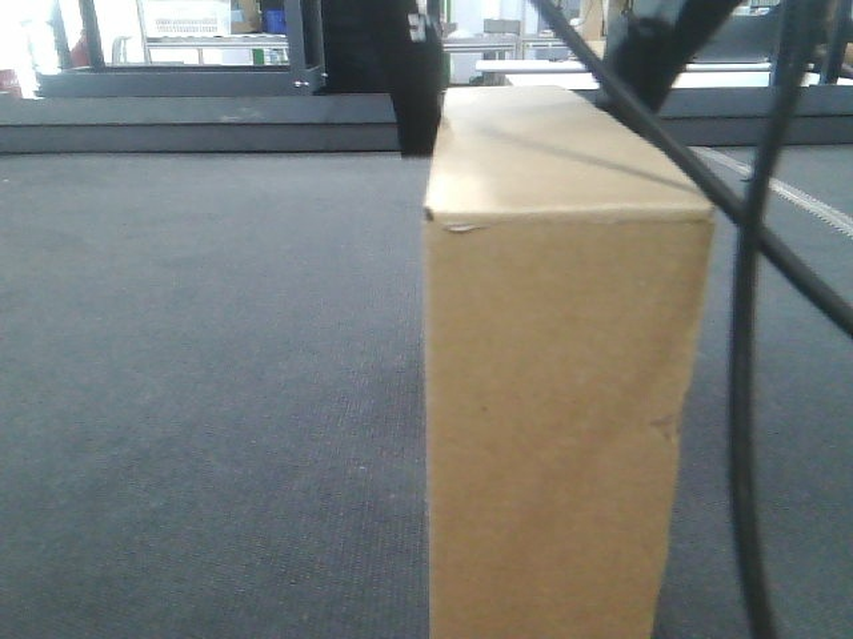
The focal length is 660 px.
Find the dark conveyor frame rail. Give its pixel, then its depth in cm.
(317, 121), 94.9 cm
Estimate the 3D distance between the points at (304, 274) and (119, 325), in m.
0.145
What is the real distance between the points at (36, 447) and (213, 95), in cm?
157.1
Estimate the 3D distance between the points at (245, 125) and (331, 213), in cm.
34.4
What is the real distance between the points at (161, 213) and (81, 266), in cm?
16.6
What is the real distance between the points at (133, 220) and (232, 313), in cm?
29.2
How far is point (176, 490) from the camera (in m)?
0.289
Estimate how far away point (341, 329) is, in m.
0.442
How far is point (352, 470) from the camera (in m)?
0.299
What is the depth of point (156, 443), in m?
0.324
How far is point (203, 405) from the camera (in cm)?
35.4
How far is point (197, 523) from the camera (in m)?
0.268
